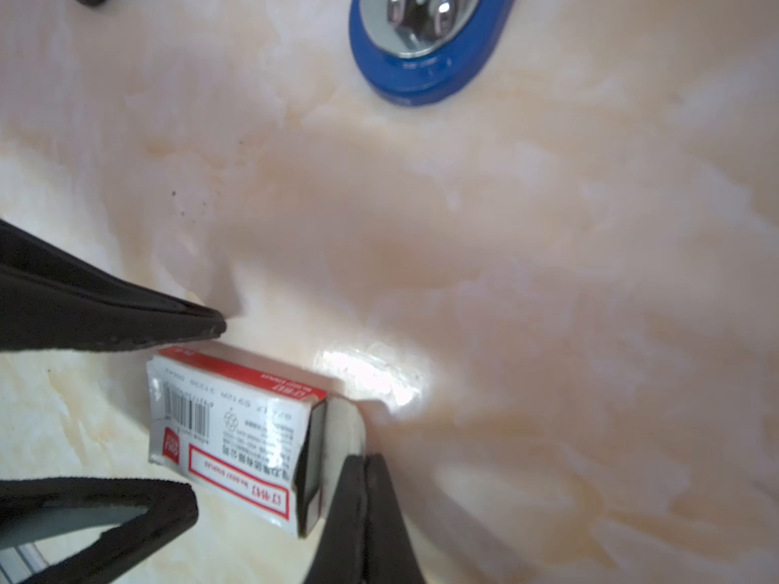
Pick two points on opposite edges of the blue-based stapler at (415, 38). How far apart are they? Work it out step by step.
Physical size: about 3.5 cm
Opposite edges: (350, 38), (498, 38)
Size in pixels = 498 - 350 = 148 px
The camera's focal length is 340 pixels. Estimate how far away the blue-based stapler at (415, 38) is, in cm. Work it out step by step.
Distance = focal length * physical size / size in pixels = 340 * 3.5 / 148 = 8.0 cm
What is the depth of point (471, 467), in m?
0.088
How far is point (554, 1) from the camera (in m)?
0.073
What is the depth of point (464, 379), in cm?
8.7
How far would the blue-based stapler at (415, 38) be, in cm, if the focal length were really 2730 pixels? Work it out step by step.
Distance = focal length * physical size / size in pixels = 2730 * 3.5 / 148 = 64.6 cm
